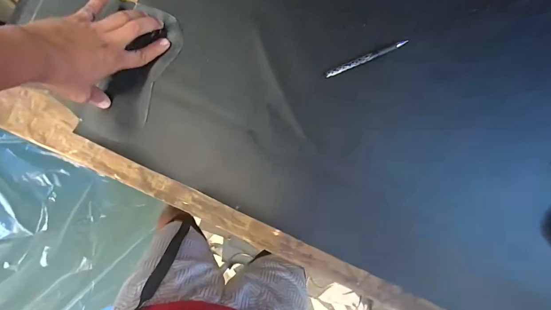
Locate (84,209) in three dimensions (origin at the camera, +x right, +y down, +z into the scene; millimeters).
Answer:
(-640, 182, 936)

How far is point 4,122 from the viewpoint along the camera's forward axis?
423 millimetres

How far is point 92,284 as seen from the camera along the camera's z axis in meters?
0.988

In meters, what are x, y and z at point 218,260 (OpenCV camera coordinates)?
(-0.266, 0.489, 1.295)

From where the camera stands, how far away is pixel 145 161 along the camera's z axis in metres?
0.430

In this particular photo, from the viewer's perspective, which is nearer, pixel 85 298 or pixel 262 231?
pixel 262 231

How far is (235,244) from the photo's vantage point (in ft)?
4.193

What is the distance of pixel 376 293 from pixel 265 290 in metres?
0.219

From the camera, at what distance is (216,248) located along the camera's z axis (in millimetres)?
1288

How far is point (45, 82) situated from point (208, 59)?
0.682 ft

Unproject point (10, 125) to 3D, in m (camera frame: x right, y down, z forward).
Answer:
(-0.402, -0.044, 0.424)

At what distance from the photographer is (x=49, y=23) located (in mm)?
307

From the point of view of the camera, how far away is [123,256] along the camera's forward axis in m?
1.090

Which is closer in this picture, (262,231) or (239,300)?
(262,231)

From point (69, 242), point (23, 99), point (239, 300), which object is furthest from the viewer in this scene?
point (69, 242)

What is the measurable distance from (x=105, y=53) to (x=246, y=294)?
0.465m

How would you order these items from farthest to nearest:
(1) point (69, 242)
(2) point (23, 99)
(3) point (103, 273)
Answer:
(3) point (103, 273) > (1) point (69, 242) > (2) point (23, 99)

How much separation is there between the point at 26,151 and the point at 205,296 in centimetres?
70.6

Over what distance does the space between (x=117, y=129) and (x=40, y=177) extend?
2.016 feet

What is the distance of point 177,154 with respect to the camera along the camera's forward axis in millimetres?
425

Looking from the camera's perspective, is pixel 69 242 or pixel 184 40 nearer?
pixel 184 40

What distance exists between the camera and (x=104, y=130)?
1.395ft

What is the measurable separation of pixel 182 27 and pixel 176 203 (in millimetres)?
271
